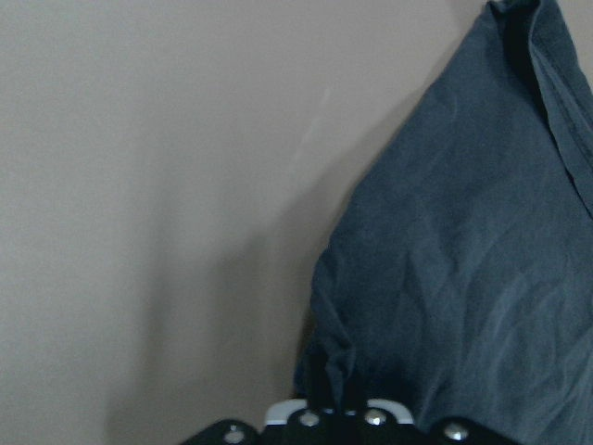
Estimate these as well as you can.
> For this image, determine the depth of the spot at 448,42. Round it. Reply in plain English.
The camera sees the spot at 448,42 at a depth of 26 centimeters.
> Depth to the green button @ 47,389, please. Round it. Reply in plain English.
I don't see the green button anywhere in the frame.
